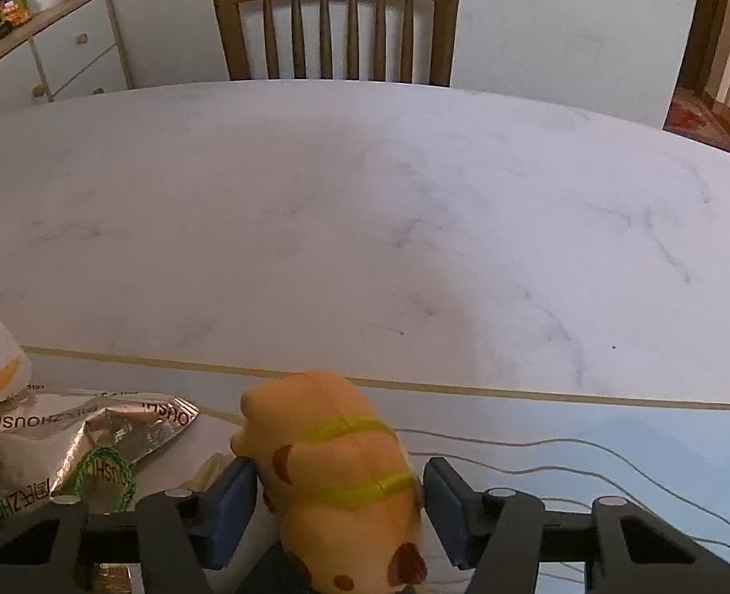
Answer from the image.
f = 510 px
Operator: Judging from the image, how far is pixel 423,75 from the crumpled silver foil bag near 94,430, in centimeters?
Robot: 91.2
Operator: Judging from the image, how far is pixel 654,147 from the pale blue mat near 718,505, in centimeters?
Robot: 28.2
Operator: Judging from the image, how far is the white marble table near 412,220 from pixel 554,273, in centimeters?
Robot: 8.0
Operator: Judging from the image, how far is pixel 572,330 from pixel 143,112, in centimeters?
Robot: 36.5
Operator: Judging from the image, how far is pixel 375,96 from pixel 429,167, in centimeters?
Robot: 10.4
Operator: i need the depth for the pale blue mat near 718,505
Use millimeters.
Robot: 158
